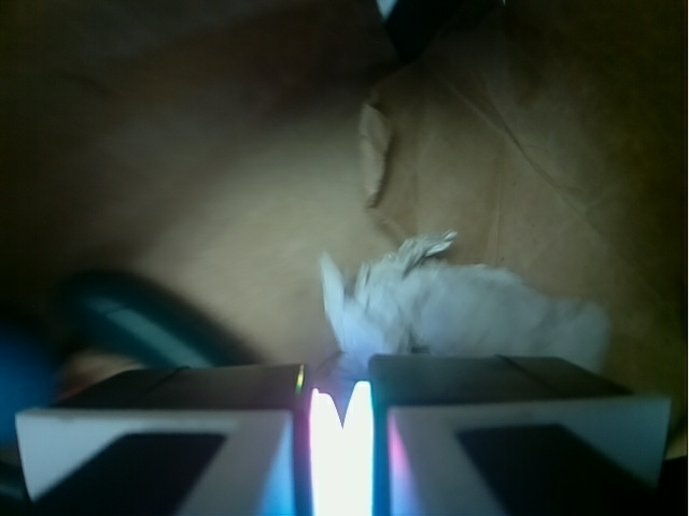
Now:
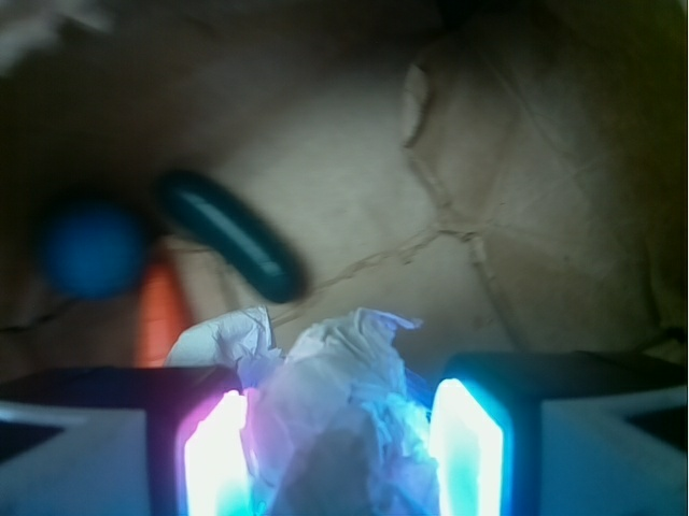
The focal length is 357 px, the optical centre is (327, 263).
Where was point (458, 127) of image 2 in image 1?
[433, 173]
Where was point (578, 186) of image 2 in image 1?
[592, 226]
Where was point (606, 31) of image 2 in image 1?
[607, 30]
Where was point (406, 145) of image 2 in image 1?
[371, 205]
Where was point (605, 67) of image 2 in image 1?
[606, 77]
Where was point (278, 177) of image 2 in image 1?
[218, 260]
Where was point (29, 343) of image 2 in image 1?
out of view
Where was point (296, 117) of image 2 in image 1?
[233, 184]
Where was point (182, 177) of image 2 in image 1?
[91, 276]
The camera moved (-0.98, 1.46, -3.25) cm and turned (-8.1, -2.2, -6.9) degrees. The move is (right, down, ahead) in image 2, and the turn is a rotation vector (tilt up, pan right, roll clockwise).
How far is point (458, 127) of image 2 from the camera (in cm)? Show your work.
Same point in image 1: (433, 173)
Lens distortion: small
With the camera's turn undone = (433, 173) rotated by (8.1, 2.2, 6.9) degrees = (467, 131)
Parallax in x = 467 - 458 = 9 px, too small to triangulate
Estimated depth ~ 14.0 cm
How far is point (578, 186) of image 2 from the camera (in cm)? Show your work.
Same point in image 1: (592, 226)
Lens distortion: too large to triangulate
Estimated depth ~ 13.6 cm
